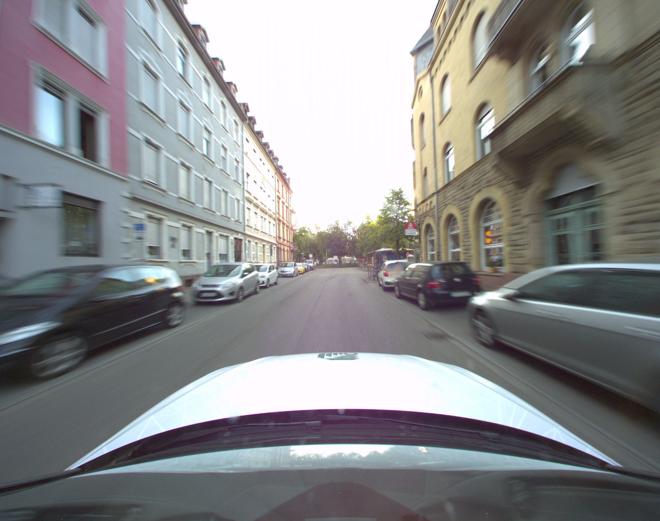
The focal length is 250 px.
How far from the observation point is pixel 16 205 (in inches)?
264

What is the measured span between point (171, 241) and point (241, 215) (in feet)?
35.1

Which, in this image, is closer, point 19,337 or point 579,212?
point 19,337

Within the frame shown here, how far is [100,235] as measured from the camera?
30.3ft

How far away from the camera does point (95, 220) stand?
930cm

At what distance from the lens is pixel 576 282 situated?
274 cm

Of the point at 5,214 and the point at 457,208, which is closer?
the point at 5,214

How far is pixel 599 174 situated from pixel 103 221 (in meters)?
15.2

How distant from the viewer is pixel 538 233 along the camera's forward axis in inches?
303

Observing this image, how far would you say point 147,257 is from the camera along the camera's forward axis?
37.5 ft

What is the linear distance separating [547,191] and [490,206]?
3208 millimetres

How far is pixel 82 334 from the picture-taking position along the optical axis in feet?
12.8

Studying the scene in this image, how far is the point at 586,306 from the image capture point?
2568mm

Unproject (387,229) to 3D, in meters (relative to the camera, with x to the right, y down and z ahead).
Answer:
(7.00, -3.83, 32.61)

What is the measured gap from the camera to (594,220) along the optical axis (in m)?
6.35

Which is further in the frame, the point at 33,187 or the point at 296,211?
the point at 296,211

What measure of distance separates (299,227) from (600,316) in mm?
55915

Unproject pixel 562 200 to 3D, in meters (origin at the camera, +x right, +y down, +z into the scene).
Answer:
(7.96, -2.02, 8.62)

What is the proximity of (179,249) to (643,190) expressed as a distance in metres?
17.3

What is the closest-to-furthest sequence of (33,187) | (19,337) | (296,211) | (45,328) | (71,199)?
(19,337), (45,328), (33,187), (71,199), (296,211)

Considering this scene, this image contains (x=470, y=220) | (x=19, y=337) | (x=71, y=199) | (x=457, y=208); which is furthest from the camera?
(x=457, y=208)

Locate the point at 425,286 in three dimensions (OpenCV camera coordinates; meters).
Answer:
(2.65, 0.79, 7.22)

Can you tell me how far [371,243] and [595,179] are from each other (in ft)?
146
